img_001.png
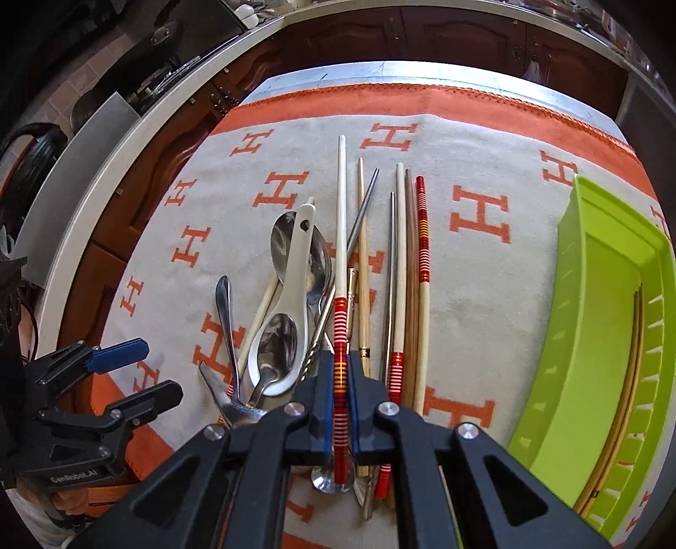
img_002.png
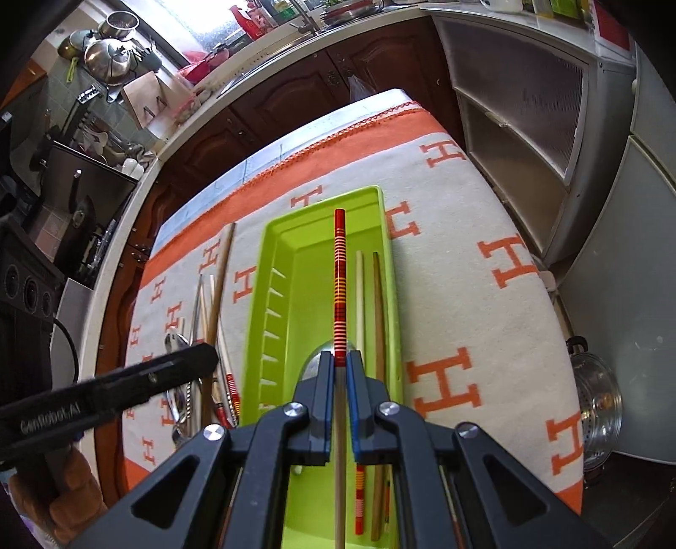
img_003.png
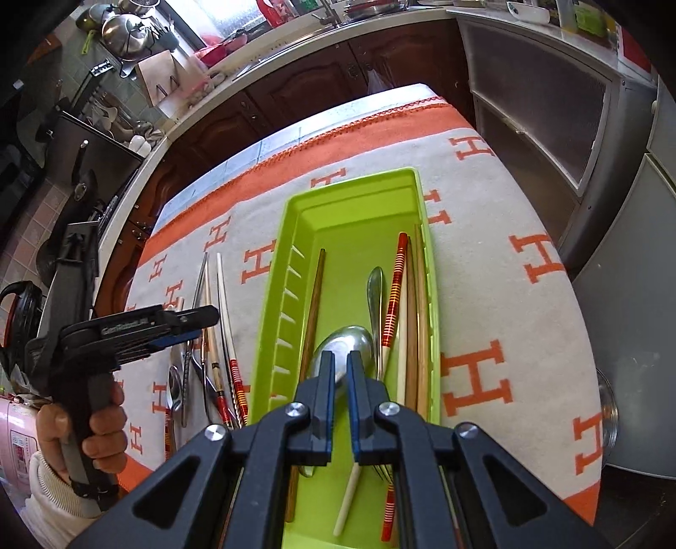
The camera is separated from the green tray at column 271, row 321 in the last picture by 18.1 cm.
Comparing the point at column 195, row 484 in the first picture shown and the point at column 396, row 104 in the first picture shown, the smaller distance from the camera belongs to the point at column 195, row 484 in the first picture shown.
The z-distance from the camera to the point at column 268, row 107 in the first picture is 30.5 cm.
